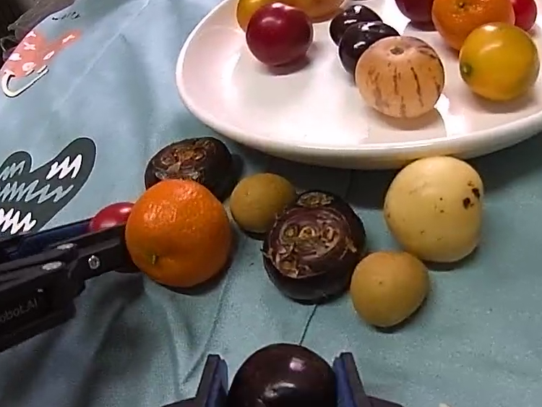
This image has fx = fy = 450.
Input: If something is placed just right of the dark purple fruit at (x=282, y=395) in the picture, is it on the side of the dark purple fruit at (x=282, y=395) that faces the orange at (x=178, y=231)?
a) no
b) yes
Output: a)
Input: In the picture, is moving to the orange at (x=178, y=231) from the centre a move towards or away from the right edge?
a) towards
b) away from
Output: b)
